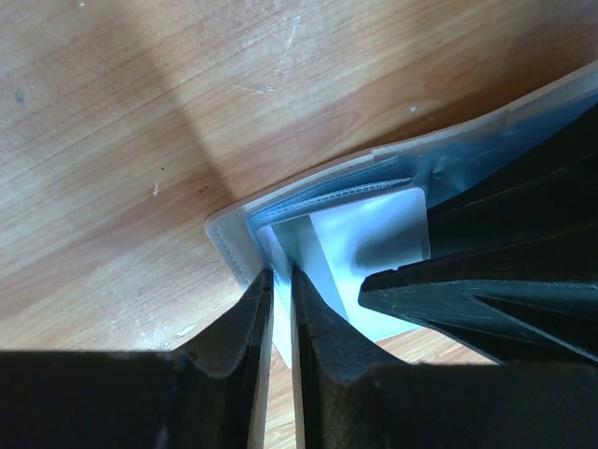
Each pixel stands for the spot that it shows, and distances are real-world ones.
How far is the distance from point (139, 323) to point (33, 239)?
0.166 ft

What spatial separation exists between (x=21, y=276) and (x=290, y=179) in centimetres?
8.6

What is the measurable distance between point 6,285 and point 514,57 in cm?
17.2

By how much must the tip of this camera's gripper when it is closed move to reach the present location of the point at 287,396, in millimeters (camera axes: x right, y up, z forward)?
(0, -76, 73)

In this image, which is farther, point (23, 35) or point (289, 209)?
point (289, 209)

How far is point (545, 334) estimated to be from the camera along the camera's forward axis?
0.376 ft

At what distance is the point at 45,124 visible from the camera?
0.306 feet

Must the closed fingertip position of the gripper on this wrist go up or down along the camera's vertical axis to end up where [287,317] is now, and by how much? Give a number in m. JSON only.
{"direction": "down", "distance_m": 0.019}

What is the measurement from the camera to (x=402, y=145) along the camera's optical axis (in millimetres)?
134

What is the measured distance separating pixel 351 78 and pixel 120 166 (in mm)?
68

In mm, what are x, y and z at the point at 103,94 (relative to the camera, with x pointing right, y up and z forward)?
(-46, 31, 94)

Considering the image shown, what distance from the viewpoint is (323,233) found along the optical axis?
0.139 meters

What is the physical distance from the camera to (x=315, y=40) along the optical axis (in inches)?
4.10

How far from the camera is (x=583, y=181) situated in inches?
4.52

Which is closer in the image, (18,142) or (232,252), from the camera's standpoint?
(18,142)

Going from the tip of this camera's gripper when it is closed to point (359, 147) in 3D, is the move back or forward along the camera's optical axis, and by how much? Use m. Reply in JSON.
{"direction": "back", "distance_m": 0.018}

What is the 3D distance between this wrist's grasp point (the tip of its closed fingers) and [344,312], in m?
0.031

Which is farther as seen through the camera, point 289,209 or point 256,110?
point 289,209

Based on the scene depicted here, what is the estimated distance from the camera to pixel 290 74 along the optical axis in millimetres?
107

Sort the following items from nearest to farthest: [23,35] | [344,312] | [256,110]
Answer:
[23,35]
[256,110]
[344,312]

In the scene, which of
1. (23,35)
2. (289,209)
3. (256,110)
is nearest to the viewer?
(23,35)

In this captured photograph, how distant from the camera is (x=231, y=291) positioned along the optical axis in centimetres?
15.2

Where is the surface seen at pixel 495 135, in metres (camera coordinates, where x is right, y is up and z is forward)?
(0.068, 0.031, 0.142)

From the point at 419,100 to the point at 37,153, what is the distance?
0.108 metres

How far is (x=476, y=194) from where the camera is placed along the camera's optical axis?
0.431 ft

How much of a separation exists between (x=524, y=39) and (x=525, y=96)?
0.021 metres

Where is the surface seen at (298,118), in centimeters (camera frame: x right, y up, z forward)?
(0.0, 3.0, 11.6)
